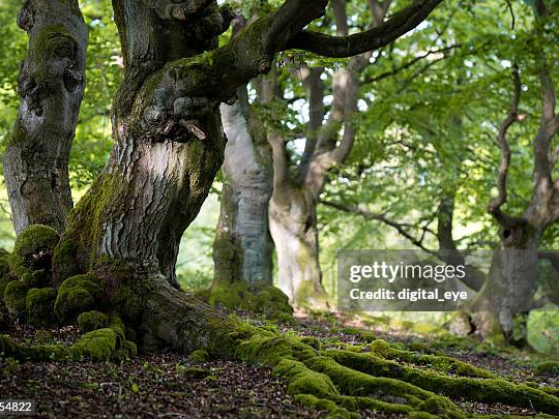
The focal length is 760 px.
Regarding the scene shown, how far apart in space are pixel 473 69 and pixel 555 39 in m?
5.42

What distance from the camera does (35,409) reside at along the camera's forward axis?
17.0 ft

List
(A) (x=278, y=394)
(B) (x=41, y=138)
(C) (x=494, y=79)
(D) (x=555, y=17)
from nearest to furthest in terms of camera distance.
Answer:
(A) (x=278, y=394), (B) (x=41, y=138), (D) (x=555, y=17), (C) (x=494, y=79)

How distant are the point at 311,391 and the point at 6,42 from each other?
15.0m

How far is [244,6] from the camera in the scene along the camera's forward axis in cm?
1180

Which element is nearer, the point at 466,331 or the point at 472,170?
the point at 466,331

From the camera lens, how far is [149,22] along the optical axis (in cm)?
793

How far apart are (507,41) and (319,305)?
22.6ft

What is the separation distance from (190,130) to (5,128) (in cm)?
734

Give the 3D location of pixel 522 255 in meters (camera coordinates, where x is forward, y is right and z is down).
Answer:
(16.45, 5.27, 0.99)

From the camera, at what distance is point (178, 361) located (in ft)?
23.2

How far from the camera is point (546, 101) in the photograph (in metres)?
16.4

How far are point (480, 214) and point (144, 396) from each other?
18.5 m

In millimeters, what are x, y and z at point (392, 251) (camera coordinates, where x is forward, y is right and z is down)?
(26259, 3929, 1471)

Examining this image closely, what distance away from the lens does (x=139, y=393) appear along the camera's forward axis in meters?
5.80

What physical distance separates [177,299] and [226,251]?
219 inches

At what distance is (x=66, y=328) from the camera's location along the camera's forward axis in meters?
7.55

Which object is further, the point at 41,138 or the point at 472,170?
the point at 472,170

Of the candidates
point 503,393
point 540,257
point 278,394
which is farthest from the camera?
point 540,257

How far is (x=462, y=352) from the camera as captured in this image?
13205 mm

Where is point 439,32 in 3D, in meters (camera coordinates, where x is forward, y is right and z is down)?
(20.54, 4.34, -4.80)

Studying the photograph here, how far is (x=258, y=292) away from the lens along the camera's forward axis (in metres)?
13.1

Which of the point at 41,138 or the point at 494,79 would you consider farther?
the point at 494,79
